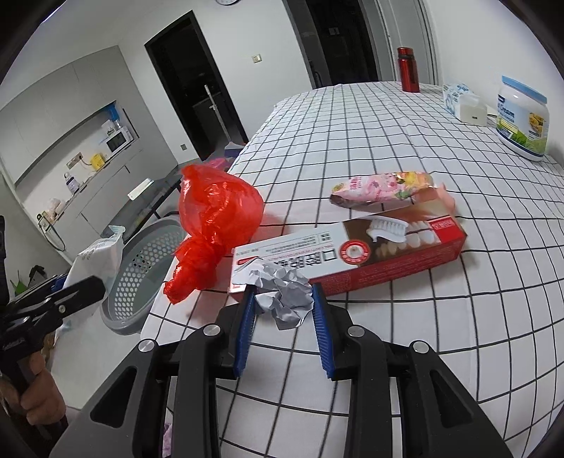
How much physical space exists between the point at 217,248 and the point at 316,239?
10.2 cm

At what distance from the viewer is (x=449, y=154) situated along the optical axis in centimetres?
26.0

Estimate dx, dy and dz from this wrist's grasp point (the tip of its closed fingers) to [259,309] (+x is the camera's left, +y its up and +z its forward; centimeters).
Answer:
(1.3, 0.2, -2.3)

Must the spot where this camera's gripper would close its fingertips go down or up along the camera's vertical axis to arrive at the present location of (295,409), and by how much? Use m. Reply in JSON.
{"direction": "down", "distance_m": 0.087}

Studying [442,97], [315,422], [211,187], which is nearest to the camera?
[315,422]

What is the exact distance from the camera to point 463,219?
0.584 feet

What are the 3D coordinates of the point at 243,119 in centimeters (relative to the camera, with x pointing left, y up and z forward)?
(47.1, 141.5, 221.4)

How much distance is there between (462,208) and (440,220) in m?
0.086

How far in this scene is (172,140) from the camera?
2.559 metres

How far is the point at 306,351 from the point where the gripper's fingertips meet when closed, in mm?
58

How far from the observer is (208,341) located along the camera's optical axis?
0.235 ft

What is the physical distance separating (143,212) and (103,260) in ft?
4.668

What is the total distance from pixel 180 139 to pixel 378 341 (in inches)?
126.92

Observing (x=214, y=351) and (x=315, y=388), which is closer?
(x=214, y=351)

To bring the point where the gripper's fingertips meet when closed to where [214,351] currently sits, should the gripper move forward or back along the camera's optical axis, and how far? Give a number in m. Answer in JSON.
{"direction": "back", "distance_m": 0.058}

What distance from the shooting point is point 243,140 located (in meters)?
2.421

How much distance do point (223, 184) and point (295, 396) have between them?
0.684 ft

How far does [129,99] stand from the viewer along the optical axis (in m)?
1.847

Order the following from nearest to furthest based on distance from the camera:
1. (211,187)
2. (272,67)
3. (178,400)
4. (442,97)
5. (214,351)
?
(178,400) → (214,351) → (211,187) → (442,97) → (272,67)

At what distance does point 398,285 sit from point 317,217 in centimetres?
12.2

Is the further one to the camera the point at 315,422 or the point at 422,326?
the point at 422,326

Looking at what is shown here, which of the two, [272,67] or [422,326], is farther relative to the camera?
[272,67]

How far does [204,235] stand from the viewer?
0.695 ft

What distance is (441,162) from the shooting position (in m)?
0.250

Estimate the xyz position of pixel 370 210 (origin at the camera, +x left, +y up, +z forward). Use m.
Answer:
(-0.098, 0.034, 0.231)

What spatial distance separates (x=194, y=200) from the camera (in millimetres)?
211

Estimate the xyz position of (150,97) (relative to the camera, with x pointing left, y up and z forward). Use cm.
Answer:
(178.3, 192.0, 202.4)
